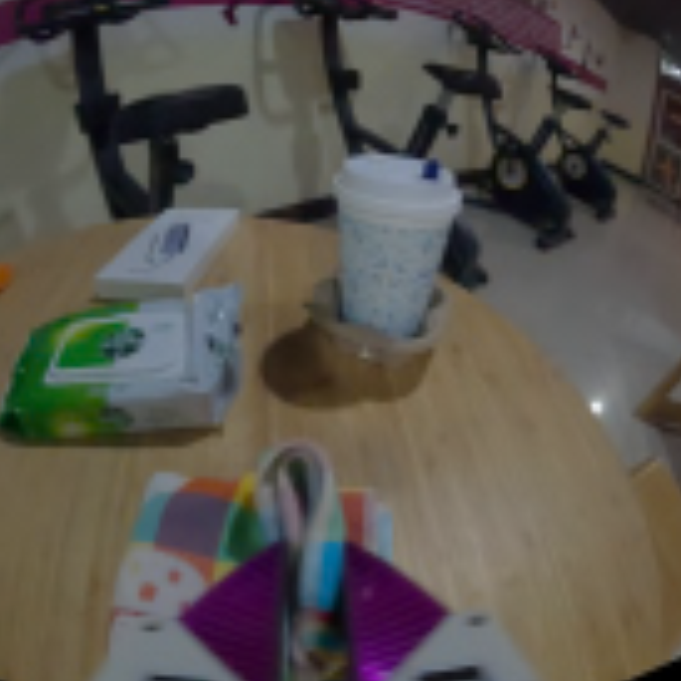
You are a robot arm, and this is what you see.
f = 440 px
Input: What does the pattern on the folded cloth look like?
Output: It has a patchwork of colourful blocks.
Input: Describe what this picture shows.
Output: A gripper with purple fingers holds a colourful cloth over a round wooden table with other items on it, and exercise bikes stand in the background.
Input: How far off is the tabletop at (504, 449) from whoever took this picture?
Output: 296 millimeters
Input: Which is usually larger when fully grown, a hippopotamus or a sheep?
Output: A hippopotamus
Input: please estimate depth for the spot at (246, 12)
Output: 1567 millimeters
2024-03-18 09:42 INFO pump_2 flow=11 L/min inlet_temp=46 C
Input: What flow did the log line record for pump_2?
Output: 11 L/min
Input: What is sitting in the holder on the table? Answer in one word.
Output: Cup
